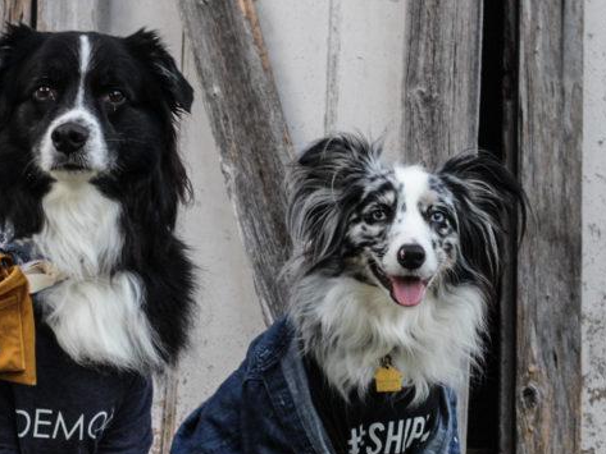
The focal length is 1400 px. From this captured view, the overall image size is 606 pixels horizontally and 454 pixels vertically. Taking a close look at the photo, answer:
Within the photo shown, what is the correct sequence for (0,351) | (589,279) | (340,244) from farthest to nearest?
(589,279) > (340,244) > (0,351)

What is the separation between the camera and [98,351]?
3.11 metres

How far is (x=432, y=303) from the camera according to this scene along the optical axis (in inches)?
139

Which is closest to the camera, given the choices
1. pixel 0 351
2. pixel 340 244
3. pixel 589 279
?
pixel 0 351

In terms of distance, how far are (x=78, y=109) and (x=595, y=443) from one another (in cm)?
196

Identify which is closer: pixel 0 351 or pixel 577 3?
pixel 0 351

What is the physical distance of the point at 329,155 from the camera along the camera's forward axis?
3586mm

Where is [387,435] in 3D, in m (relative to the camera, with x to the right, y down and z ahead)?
(0.21, 0.52, 3.43)

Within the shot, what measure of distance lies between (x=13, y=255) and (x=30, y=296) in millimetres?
110

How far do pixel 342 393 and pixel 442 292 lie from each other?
382mm

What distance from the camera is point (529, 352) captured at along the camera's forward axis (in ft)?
13.5

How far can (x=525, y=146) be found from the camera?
4115mm

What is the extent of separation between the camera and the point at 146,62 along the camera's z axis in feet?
11.0

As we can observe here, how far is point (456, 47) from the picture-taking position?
4.04 m

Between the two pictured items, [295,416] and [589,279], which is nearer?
[295,416]

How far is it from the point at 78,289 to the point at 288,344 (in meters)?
0.59

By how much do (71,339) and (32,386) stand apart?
0.13m

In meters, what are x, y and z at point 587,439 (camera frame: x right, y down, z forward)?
(0.86, 0.65, 4.19)

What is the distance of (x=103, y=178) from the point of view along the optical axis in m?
3.18

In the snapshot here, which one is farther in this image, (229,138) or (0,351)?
(229,138)

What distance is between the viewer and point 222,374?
4.23 metres

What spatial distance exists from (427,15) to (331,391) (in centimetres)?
122

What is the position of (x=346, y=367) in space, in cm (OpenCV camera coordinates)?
(11, 35, 344)
